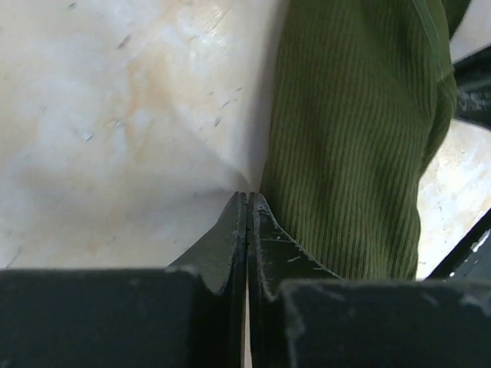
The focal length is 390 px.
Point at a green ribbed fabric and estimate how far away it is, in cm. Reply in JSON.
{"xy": [363, 89], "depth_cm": 14.1}
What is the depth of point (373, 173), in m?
0.145
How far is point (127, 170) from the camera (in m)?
0.136
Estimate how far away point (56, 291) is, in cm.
3.2
